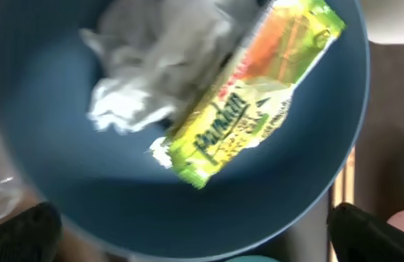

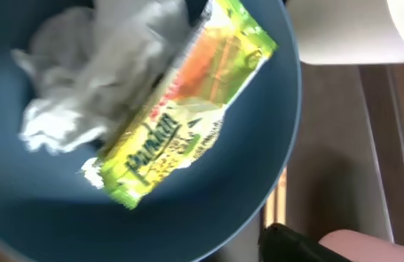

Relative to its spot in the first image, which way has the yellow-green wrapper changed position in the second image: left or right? Left.
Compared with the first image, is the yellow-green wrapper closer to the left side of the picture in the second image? Yes.
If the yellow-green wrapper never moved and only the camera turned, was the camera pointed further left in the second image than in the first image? No.
